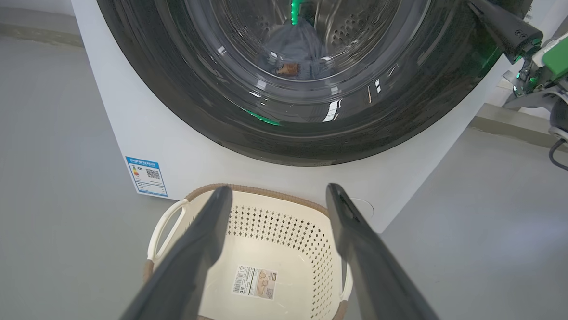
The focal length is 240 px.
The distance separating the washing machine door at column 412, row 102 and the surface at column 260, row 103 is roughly 20.3 cm.
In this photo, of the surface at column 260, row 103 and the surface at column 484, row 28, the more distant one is the surface at column 260, row 103.
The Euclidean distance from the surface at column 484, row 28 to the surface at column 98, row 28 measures 45.3 cm.
